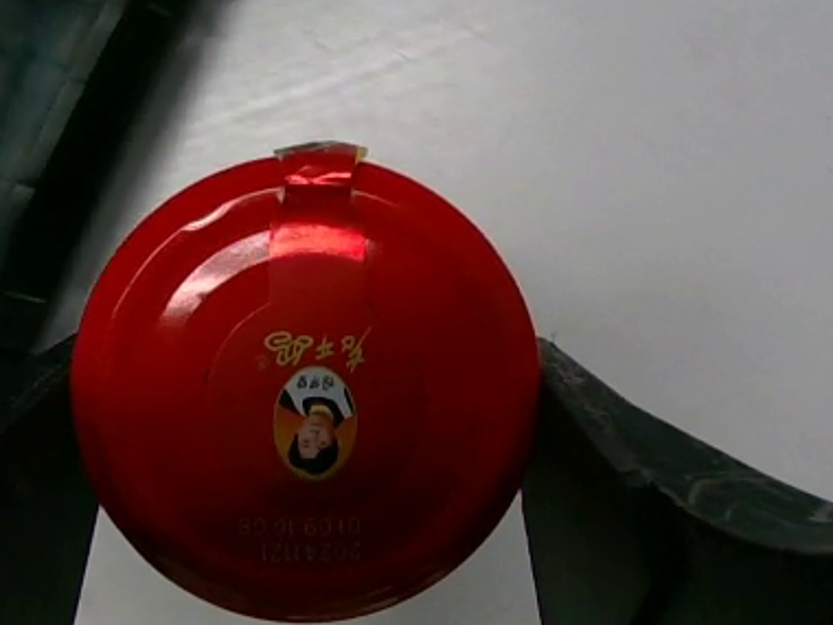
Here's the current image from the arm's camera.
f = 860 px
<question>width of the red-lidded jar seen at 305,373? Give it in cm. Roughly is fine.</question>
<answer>Approximately 6 cm.</answer>
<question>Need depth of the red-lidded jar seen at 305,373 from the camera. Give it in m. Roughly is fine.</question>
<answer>The depth is 0.11 m.</answer>
